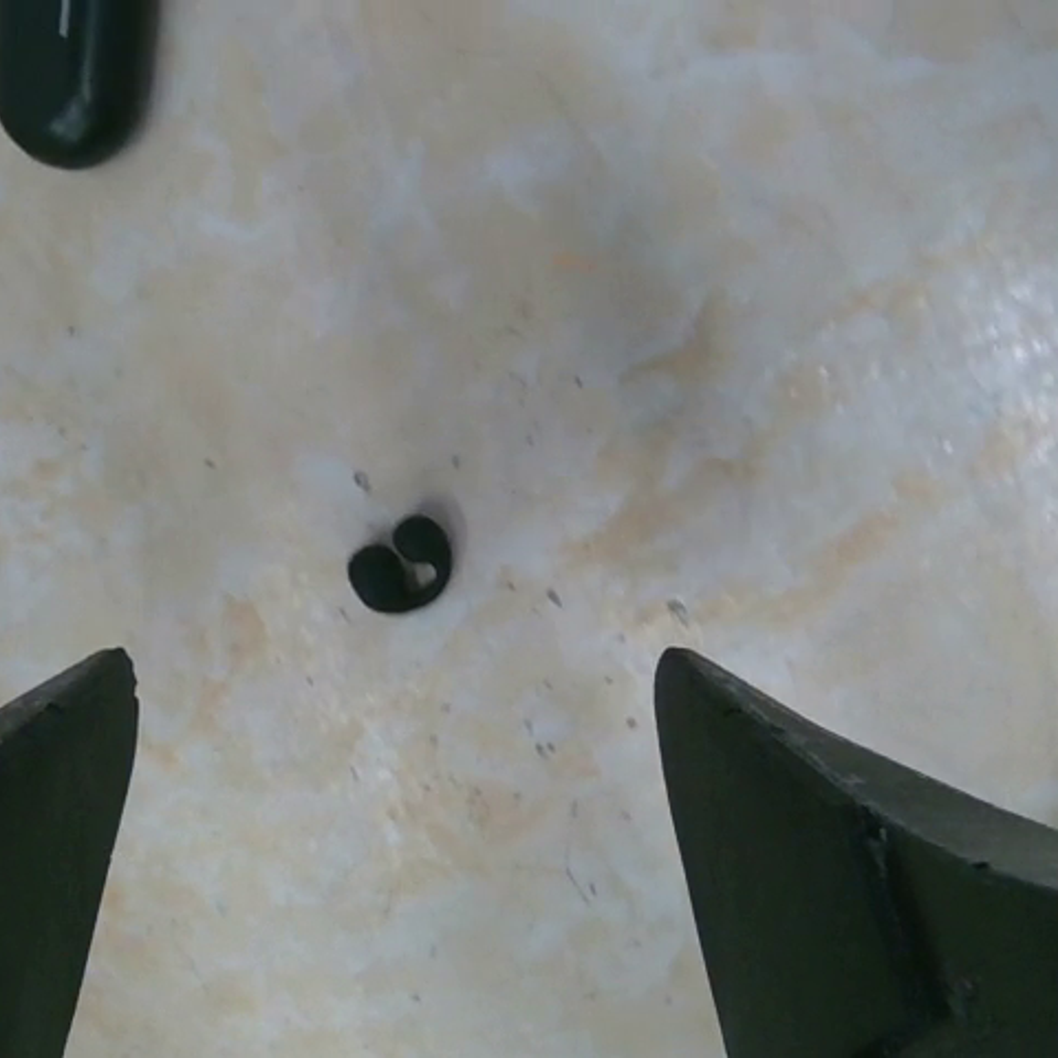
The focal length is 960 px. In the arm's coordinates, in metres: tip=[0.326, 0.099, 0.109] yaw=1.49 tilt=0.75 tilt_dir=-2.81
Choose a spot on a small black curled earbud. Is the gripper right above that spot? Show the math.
Small black curled earbud: pixel (404, 567)
Going straight down, the gripper lands at: (535, 551)
Offset right in the image: about -0.033 m
Offset up in the image: about -0.006 m
Image right, in the arm's axes = (cos(yaw), sin(yaw)) = (cos(1.49), sin(1.49)) = (0.081, 0.997)
Image up, in the arm's axes = (-sin(yaw), cos(yaw)) = (-0.997, 0.081)
Move = offset right * image right + offset up * image up = -0.033 * (0.081, 0.997) + (-0.006) * (-0.997, 0.081) = (0.003, -0.033) m
Goal = tip + move = (0.326, 0.099) + (0.003, -0.033) = (0.329, 0.066) m
Distance to move = sqrt(0.003^2 + (-0.033)^2) = 0.033 m
Lined up (within 0.02 m)? 0.033 >= 0.02, so no
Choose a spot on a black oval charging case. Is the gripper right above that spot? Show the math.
Black oval charging case: pixel (73, 45)
Going straight down, the gripper lands at: (535, 551)
Offset right in the image: about -0.105 m
Offset up in the image: about 0.118 m
Image right, in the arm's axes = (cos(yaw), sin(yaw)) = (cos(1.49), sin(1.49)) = (0.081, 0.997)
Image up, in the arm's axes = (-sin(yaw), cos(yaw)) = (-0.997, 0.081)
Move = offset right * image right + offset up * image up = -0.105 * (0.081, 0.997) + 0.118 * (-0.997, 0.081) = (-0.126, -0.095) m
Goal = tip + move = (0.326, 0.099) + (-0.126, -0.095) = (0.200, 0.004) m
Distance to move = sqrt((-0.126)^2 + (-0.095)^2) = 0.158 m
Lined up (within 0.02 m)? 0.158 >= 0.02, so no
